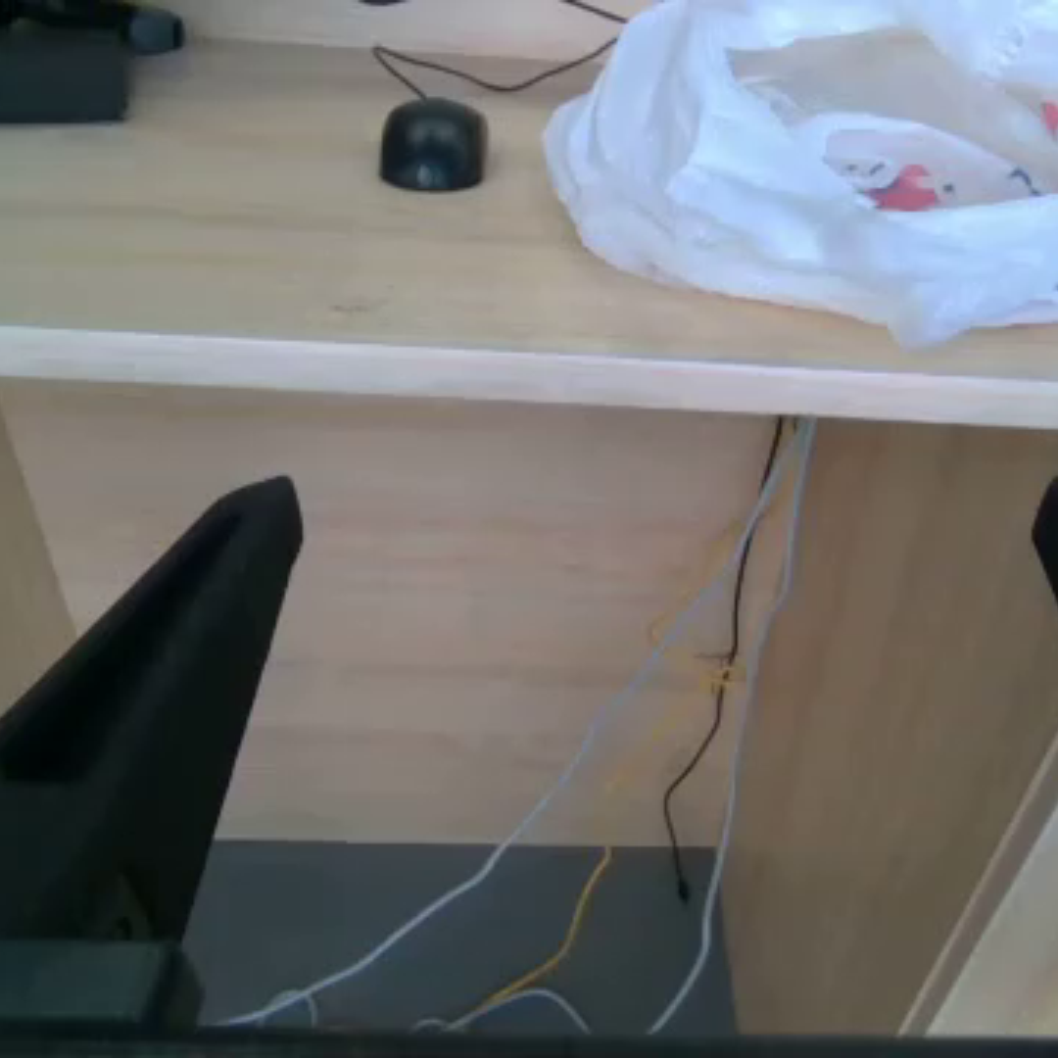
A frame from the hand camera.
1. How wide should I open the fingers to get around the mouse?
(1) 0.03m
(2) 0.05m
(2) 0.05m
